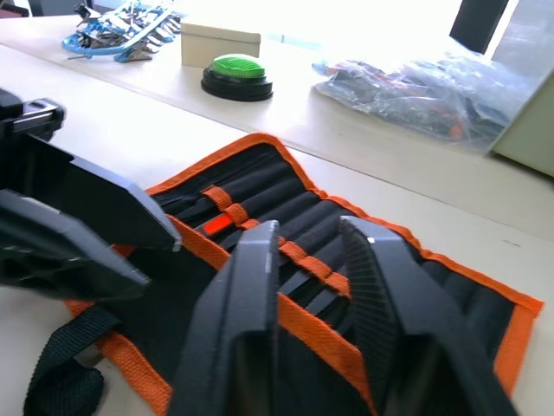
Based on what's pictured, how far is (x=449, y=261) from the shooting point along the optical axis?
0.649ft

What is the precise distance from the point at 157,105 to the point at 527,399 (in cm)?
36.2

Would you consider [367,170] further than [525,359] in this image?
Yes

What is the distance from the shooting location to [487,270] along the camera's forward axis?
0.664 feet

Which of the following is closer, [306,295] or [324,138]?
[306,295]

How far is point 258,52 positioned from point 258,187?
29.8cm

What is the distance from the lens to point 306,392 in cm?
13.0

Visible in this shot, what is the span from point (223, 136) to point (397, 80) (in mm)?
199

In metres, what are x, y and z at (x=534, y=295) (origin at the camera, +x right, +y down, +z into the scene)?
(0.145, 0.051, 0.190)

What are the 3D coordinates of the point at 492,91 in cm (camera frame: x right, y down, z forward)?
(20.9, -11.3, 32.8)

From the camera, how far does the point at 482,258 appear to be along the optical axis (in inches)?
8.31

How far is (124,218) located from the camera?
141 millimetres

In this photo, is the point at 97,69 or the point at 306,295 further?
the point at 97,69

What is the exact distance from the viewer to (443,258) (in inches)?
7.81

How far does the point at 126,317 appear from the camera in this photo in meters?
0.147

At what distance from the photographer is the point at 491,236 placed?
0.232 metres

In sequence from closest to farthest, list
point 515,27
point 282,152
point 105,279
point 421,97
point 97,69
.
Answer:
point 105,279 → point 282,152 → point 421,97 → point 97,69 → point 515,27

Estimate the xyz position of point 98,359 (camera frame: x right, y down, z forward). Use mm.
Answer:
(-73, 62, 135)

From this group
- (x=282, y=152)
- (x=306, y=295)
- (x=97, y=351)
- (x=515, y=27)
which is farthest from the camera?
(x=515, y=27)

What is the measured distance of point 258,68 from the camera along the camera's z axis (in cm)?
38.7

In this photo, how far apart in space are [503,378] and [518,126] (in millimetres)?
236

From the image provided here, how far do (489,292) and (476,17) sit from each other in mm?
553

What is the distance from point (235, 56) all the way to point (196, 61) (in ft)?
0.308
